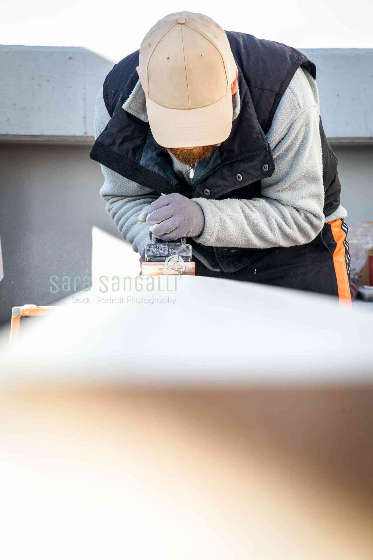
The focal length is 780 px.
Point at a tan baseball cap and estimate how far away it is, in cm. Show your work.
Location: (187, 80)
Edges: (182, 12), (192, 146)
Apparent span = sqrt((192 - 182)**2 + (146 - 12)**2) = 134 px
Physical span ~ 26.7 cm
Distance = focal length * physical span / apparent span = 780 * 26.7 / 134 = 155.4 cm
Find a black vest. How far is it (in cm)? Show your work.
Location: (232, 152)
Edges: (89, 154), (319, 120)
Apparent span = sqrt((319 - 89)**2 + (154 - 120)**2) = 232 px
Physical span ~ 50.7 cm
Distance = focal length * physical span / apparent span = 780 * 50.7 / 232 = 170.5 cm
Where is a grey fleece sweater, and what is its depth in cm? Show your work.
Location: (242, 215)
Edges: (106, 200), (321, 168)
Apparent span = sqrt((321 - 106)**2 + (200 - 168)**2) = 217 px
Physical span ~ 47.6 cm
Distance = focal length * physical span / apparent span = 780 * 47.6 / 217 = 171.1 cm
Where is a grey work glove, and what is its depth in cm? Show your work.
Location: (173, 217)
Edges: (139, 215), (204, 219)
Apparent span = sqrt((204 - 139)**2 + (219 - 215)**2) = 65 px
Physical span ~ 13.3 cm
Distance = focal length * physical span / apparent span = 780 * 13.3 / 65 = 159.6 cm
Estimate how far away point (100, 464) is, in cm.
89.9
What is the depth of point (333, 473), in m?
0.91
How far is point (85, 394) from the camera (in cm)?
91.4
